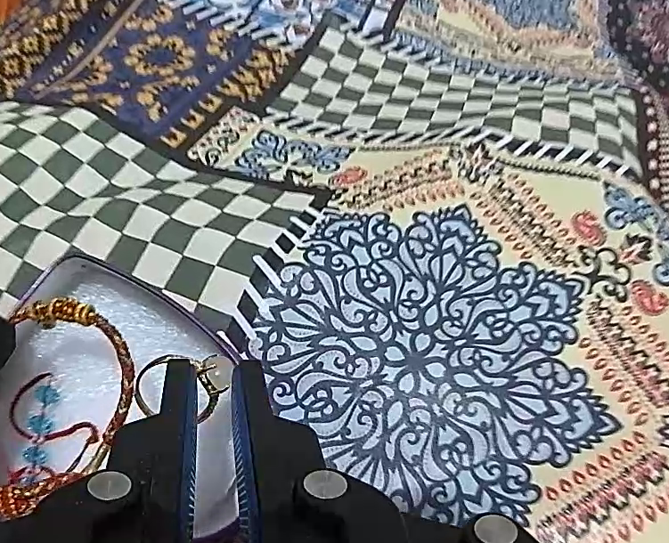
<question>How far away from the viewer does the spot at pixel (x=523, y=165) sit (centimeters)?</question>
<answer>24cm</answer>
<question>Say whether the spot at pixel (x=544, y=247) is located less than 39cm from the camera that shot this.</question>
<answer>Yes</answer>
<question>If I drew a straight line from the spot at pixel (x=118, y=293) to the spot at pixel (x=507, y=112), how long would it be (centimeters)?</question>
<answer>21cm</answer>
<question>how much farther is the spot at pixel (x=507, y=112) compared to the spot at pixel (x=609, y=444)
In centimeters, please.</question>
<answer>11cm</answer>
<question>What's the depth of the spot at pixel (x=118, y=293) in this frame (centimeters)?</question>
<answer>17cm</answer>
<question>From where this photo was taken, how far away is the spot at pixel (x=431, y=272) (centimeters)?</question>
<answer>20cm</answer>
